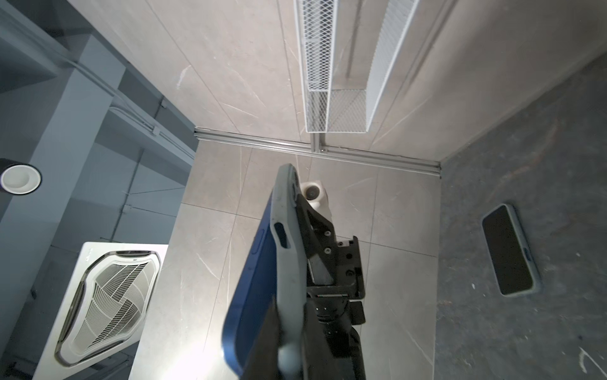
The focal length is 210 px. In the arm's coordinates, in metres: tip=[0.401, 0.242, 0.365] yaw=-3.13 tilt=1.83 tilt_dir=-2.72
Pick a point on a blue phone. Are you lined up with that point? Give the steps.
Blue phone: pixel (253, 296)
Spot straight below the gripper: (287, 312)
Error right in the picture ≈ 0.003 m
Error up in the picture ≈ 0.004 m
Picture right, in the arm's axes = (cos(yaw), sin(yaw)) = (cos(-3.13), sin(-3.13)) = (-1.000, -0.012)
Picture up, in the arm's axes = (-sin(yaw), cos(yaw)) = (0.012, -1.000)
Move = error right * picture right + error up * picture up = 0.003 * (-1.000, -0.012) + 0.004 * (0.012, -1.000) = (-0.003, -0.004) m
Goal = tip + move = (0.401, 0.242) + (-0.003, -0.004) = (0.398, 0.238) m
Distance to move = sqrt((-0.003)^2 + (-0.004)^2) = 0.005 m
Lined up (within 0.02 m)? 0.005 < 0.02, so yes
